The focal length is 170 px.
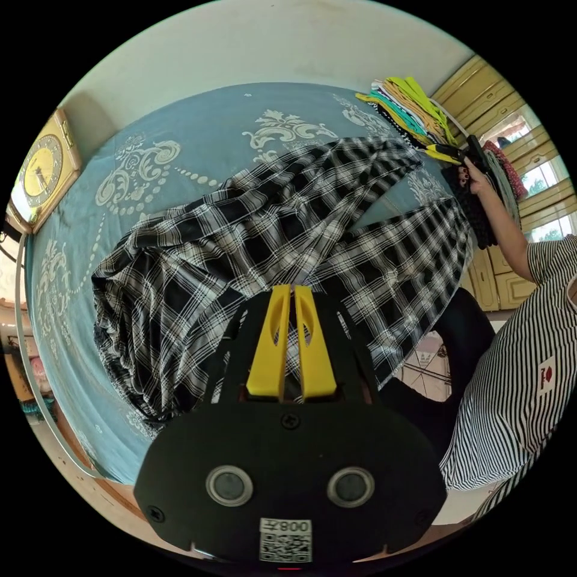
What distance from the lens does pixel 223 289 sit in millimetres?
292

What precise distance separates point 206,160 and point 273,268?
0.334m

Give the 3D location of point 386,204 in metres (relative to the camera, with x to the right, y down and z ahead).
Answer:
(0.273, -0.260, 0.402)

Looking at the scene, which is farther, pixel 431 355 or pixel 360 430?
pixel 431 355

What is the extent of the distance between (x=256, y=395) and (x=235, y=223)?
32.1 cm

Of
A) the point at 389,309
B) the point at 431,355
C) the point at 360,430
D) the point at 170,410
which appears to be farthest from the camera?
the point at 431,355

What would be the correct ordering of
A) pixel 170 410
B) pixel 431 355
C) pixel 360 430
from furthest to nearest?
pixel 431 355 → pixel 170 410 → pixel 360 430

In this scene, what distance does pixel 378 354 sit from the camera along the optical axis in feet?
1.113

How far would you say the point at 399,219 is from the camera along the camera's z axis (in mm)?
401

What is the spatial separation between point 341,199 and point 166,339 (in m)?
0.492

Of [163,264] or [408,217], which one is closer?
[163,264]

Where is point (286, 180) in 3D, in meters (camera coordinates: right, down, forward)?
(-0.011, -0.265, 0.342)

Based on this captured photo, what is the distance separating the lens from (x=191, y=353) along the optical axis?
0.267 metres

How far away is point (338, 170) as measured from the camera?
0.383 metres

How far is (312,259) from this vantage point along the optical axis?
0.336m

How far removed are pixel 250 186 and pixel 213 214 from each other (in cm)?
10.3

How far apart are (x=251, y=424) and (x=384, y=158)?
2.447 feet

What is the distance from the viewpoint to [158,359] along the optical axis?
25.4 centimetres

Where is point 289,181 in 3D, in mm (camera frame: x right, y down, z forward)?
(-4, -262, 344)

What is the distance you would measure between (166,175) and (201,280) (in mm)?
305

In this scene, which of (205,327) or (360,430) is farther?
(205,327)

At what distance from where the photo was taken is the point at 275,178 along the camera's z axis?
0.335 meters

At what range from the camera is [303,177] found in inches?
14.02
